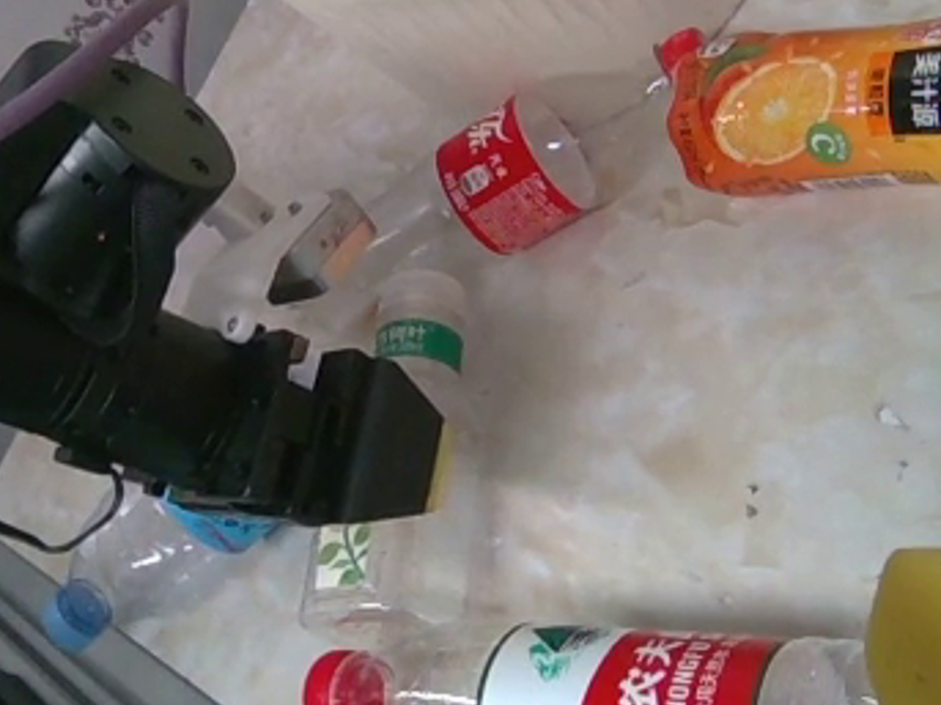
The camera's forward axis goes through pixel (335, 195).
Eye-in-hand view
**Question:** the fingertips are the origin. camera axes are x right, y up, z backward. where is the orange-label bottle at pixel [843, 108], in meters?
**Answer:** [0.171, 0.065, -0.270]

